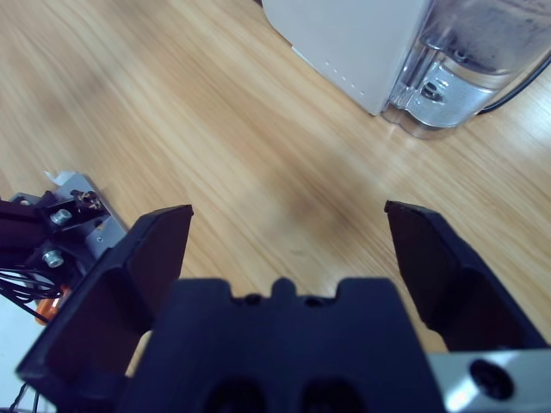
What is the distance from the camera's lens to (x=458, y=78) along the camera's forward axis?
173 mm

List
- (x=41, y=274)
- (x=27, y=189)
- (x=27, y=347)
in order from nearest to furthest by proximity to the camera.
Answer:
1. (x=41, y=274)
2. (x=27, y=347)
3. (x=27, y=189)

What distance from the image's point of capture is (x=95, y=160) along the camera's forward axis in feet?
0.96

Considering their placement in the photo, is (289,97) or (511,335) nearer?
(511,335)

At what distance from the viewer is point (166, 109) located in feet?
0.95

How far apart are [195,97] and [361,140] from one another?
19.0 cm

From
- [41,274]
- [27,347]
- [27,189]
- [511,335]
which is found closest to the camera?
[511,335]

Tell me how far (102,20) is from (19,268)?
0.32 metres

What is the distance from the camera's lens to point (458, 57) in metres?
0.16

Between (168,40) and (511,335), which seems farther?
(168,40)

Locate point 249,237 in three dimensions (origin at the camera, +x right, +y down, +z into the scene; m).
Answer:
(-0.034, 0.019, 0.256)

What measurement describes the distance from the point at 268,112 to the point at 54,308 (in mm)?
302

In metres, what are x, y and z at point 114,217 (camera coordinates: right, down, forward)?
(-0.181, -0.002, 0.274)

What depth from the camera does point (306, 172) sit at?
0.26 meters

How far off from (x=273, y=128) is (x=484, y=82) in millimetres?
178

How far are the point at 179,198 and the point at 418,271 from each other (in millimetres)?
243

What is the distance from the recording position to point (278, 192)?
0.26 metres

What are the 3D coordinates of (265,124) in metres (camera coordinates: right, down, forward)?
(-0.018, -0.101, 0.273)

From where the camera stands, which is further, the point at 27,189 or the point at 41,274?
the point at 27,189

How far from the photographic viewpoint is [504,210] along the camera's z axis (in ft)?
0.76

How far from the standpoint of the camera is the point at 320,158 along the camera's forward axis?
0.26 metres

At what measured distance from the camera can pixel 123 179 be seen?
0.932 ft

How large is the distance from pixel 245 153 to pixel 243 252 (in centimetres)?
10.4
